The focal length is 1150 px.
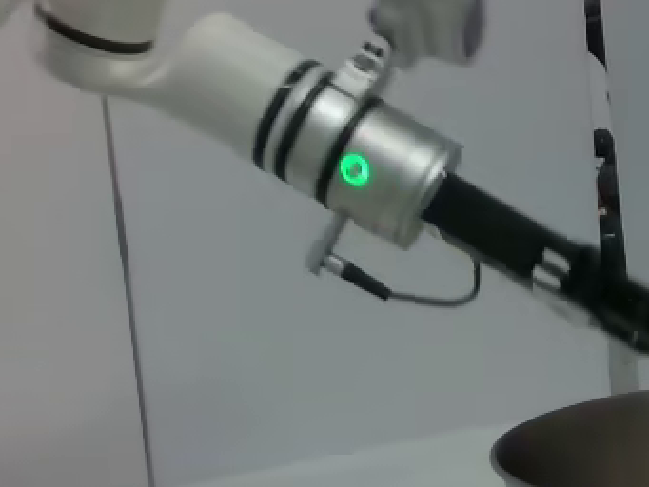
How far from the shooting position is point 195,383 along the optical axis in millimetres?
884

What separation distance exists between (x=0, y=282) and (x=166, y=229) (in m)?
0.121

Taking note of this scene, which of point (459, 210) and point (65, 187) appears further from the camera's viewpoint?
point (65, 187)

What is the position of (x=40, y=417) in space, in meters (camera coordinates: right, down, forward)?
(-0.203, 0.126, 0.849)

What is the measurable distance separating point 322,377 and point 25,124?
0.290m

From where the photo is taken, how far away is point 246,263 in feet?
2.934

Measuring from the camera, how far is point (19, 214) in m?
0.840

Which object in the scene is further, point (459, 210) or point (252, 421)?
point (252, 421)

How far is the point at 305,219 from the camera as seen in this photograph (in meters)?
0.909

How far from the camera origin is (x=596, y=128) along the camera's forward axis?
1.000 meters

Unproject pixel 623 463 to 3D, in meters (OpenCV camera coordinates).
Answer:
(0.144, 0.106, 0.543)

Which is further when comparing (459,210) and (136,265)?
(136,265)

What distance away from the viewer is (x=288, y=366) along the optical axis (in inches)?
35.76

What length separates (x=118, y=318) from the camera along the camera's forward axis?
86.5 centimetres

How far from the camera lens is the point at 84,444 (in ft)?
2.820

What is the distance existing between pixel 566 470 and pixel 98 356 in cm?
43.4

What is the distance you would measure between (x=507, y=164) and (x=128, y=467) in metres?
0.393

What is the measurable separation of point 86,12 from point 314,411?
439mm

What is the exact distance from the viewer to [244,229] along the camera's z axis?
0.892 m

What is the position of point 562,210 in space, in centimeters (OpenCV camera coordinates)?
(20.7, -3.0, 99.2)

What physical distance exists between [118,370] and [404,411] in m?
0.233
